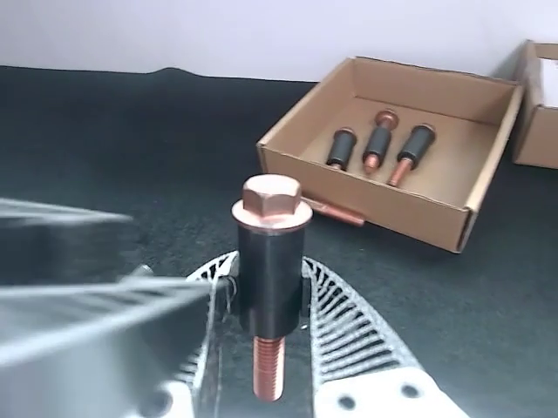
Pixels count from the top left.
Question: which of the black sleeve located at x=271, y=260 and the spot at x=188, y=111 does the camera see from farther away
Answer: spot at x=188, y=111

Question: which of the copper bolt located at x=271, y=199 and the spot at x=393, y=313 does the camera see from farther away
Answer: spot at x=393, y=313

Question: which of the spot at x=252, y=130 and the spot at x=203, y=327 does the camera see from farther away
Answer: spot at x=252, y=130

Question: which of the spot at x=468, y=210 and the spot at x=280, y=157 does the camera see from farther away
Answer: spot at x=280, y=157

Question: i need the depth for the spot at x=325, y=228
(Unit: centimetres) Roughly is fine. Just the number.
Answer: 30

